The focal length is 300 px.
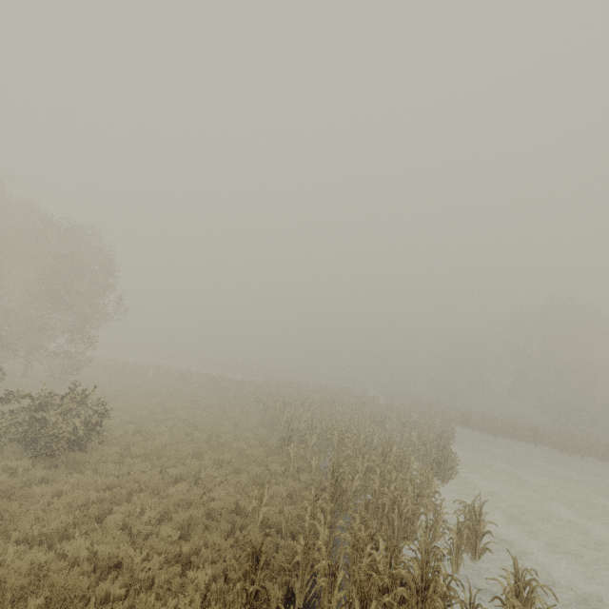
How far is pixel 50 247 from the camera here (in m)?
22.4

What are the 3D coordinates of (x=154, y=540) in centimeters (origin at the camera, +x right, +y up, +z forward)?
(-337, -529, 684)

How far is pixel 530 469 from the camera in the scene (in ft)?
68.1

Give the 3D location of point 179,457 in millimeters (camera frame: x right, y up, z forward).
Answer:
(-4829, -5893, 11750)

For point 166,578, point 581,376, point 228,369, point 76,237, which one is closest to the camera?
point 166,578

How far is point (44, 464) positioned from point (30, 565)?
211 inches

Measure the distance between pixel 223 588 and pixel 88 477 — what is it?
231 inches

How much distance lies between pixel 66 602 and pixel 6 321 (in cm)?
2184

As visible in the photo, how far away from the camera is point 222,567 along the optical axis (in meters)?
6.38

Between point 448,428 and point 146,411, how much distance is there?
75.9ft

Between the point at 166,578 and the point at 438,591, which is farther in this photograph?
the point at 166,578

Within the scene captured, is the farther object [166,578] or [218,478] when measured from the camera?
[218,478]

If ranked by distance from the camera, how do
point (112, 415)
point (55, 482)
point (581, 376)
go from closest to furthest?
point (55, 482) < point (112, 415) < point (581, 376)

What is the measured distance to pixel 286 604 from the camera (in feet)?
20.0

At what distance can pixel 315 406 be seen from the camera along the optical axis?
23953mm

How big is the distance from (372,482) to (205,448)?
7.38 meters

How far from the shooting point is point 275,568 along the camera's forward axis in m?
6.46

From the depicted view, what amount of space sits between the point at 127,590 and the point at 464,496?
14.1 meters

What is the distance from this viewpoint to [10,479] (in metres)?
8.72

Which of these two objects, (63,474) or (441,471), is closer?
(63,474)

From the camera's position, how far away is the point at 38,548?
6.14m

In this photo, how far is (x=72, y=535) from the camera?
679 centimetres
